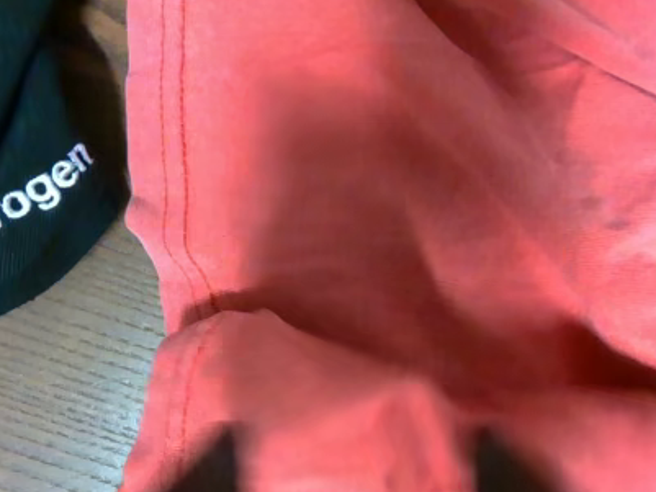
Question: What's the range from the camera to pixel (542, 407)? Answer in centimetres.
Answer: Approximately 16 cm.

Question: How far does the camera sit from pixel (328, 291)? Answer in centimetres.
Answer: Approximately 16 cm.

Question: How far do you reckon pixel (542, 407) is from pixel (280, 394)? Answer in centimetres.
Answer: Approximately 9 cm.

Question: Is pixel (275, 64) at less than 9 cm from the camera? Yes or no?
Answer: No.

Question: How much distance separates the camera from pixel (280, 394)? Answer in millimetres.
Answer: Approximately 141 mm.

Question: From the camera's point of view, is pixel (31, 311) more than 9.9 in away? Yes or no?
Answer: No.

